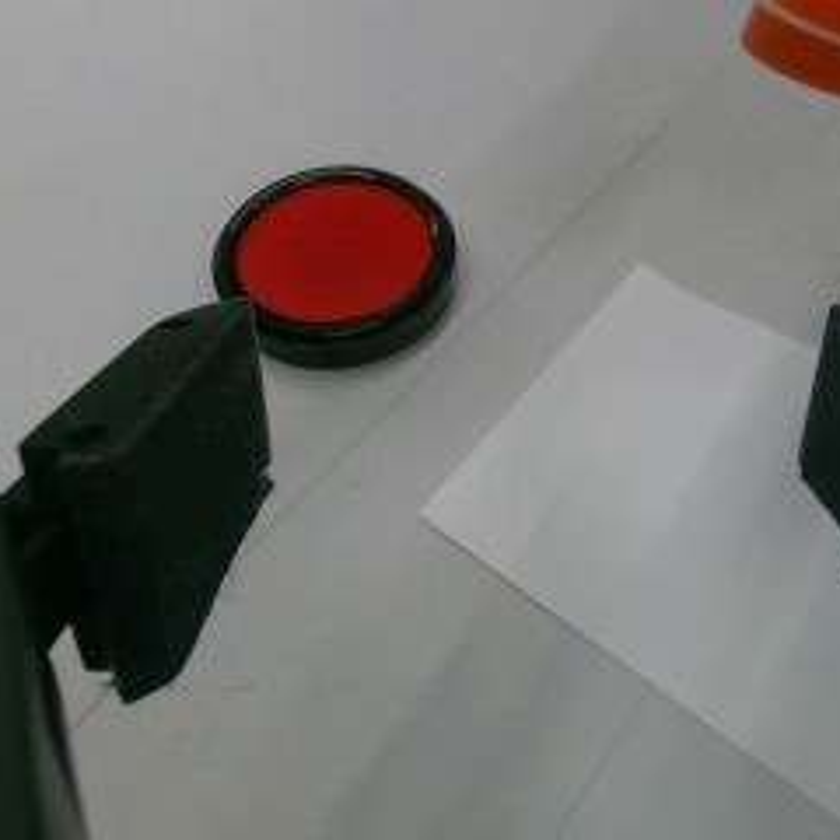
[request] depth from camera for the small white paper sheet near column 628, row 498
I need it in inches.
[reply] Approximately 7.3 in
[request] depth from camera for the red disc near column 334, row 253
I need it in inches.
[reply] Approximately 8.4 in
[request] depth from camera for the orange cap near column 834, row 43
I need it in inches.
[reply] Approximately 4.6 in
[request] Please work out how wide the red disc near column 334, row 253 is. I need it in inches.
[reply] Approximately 2.2 in
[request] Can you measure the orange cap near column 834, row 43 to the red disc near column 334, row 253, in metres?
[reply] Approximately 0.138 m
